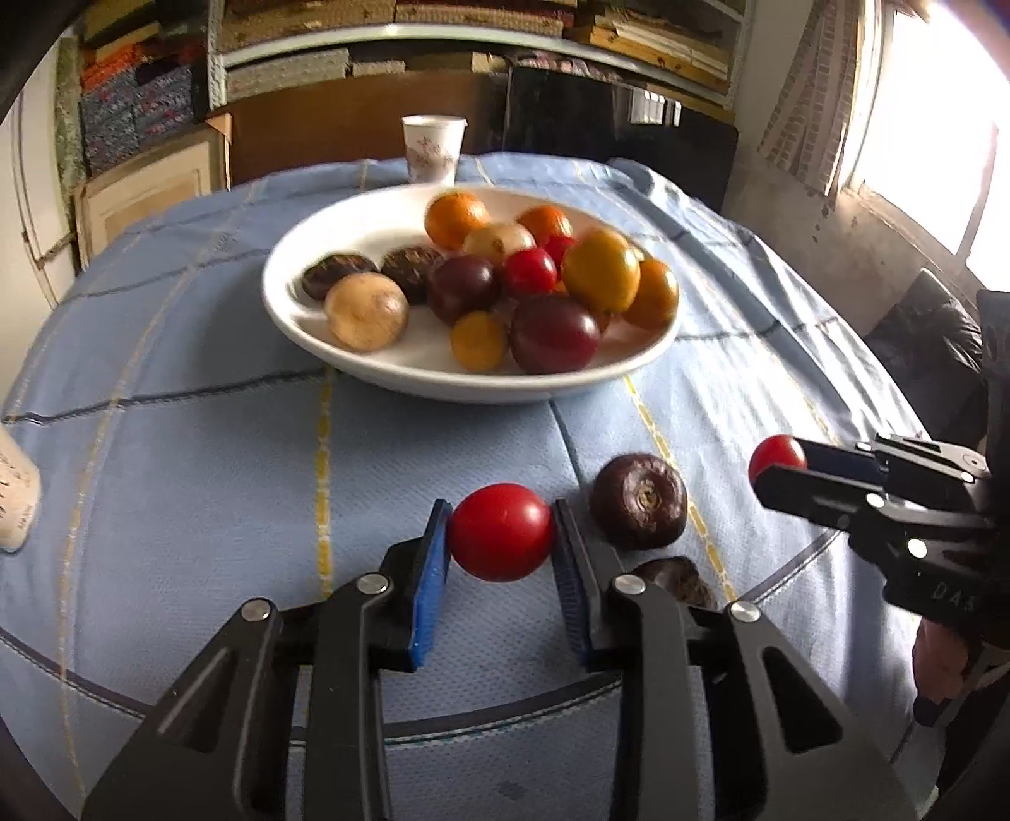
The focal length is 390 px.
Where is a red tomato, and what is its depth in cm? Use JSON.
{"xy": [503, 525], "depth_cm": 10.7}
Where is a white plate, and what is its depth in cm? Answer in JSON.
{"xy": [373, 223], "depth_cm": 26.8}
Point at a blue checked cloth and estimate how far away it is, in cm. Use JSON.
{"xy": [187, 440], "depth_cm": 14.9}
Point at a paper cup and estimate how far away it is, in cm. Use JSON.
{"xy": [433, 141], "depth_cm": 34.1}
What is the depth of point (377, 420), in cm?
17.2
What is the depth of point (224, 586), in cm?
11.2
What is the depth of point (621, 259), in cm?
15.9
